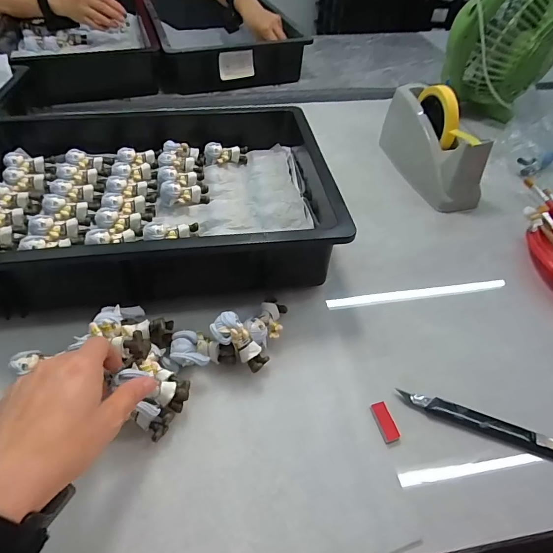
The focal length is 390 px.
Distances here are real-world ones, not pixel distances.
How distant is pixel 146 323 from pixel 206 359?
0.065 metres

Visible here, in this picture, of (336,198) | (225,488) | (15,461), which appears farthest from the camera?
(336,198)

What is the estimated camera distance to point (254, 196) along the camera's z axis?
0.519 metres

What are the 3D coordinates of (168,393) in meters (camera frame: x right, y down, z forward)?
(-0.092, 0.099, 0.326)

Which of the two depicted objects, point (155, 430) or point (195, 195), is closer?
point (155, 430)

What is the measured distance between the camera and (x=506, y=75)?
675 mm

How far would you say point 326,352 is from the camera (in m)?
0.392

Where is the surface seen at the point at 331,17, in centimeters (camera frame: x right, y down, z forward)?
(26.8, -125.3, 186.8)

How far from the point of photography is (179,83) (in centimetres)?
80.7

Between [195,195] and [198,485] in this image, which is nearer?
[198,485]

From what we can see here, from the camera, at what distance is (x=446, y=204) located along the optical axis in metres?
0.565

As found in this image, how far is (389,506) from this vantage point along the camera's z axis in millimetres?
303

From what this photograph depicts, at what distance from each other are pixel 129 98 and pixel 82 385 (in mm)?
738

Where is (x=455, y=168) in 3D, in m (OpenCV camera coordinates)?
(0.246, -0.148, 0.530)

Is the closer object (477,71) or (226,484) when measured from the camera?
(226,484)

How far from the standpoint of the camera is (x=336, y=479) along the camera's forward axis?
311 mm

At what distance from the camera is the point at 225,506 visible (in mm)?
299

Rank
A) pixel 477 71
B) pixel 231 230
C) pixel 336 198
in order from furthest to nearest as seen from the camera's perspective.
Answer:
1. pixel 477 71
2. pixel 231 230
3. pixel 336 198

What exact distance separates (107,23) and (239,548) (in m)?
0.989

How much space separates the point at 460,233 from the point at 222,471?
0.426m

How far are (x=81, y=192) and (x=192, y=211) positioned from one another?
144 millimetres

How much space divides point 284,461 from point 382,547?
9.2 centimetres

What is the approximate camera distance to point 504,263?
0.492 meters
